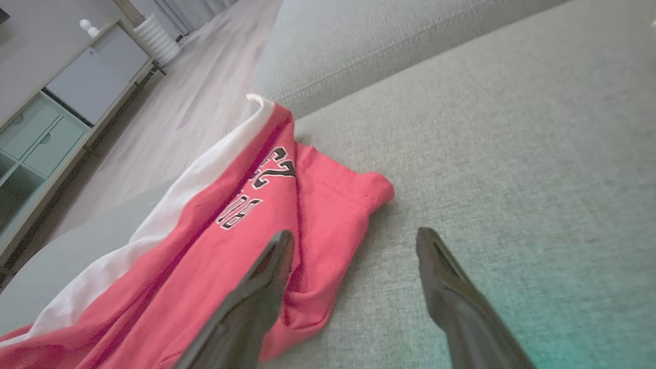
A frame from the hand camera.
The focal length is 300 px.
distance from camera to the surface at (41,214)?
a. 0.40 m b. 0.88 m c. 0.18 m d. 1.92 m
Answer: d. 1.92 m
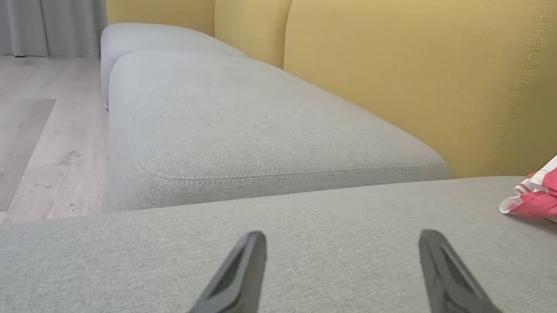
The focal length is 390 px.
distance from camera to the surface at (338,219)?
a. 0.33 m b. 0.95 m c. 0.20 m d. 0.56 m
Answer: a. 0.33 m
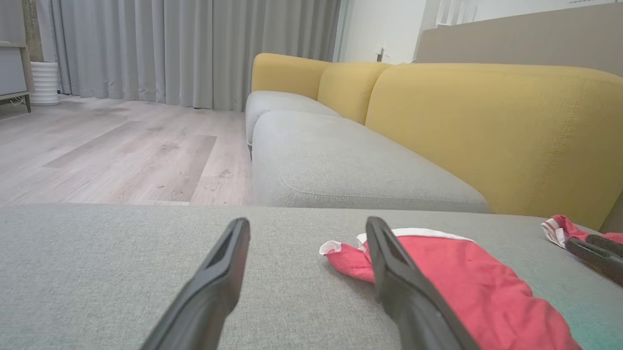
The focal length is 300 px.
distance from camera to the surface at (153,139)?
a. 1.04 m b. 1.96 m c. 3.69 m d. 6.96 m
Answer: b. 1.96 m
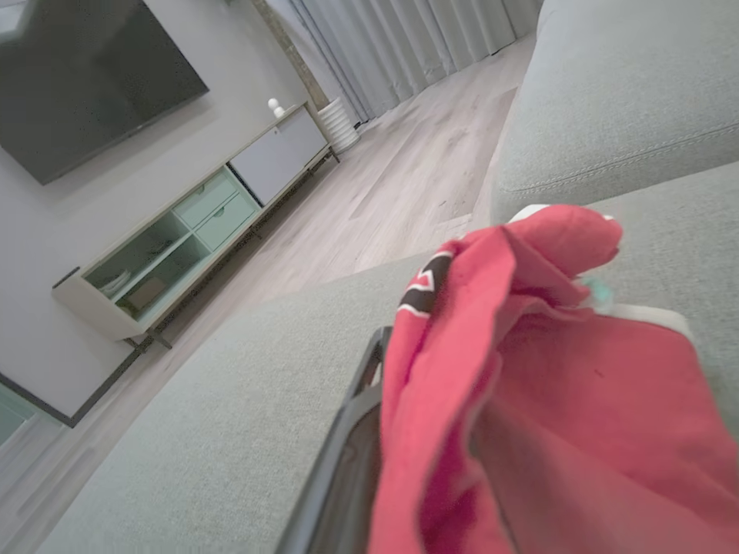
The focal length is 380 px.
distance from camera to the surface at (198,255)?
a. 2.12 m b. 1.28 m
Answer: a. 2.12 m
